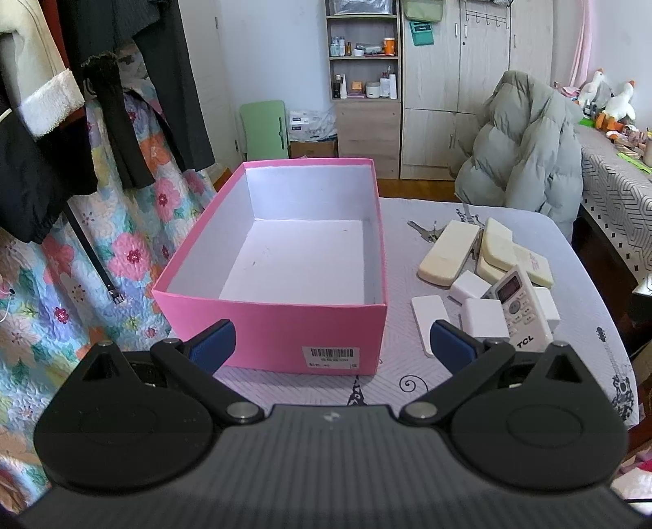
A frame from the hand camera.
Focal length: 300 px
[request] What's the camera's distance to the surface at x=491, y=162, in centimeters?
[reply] 100.8
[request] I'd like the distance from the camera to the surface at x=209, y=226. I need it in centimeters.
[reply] 34.2
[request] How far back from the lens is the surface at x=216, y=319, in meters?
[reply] 0.241
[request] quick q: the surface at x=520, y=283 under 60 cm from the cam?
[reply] Yes.
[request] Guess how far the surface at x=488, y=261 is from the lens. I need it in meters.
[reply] 0.357
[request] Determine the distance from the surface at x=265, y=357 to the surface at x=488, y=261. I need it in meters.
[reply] 0.294
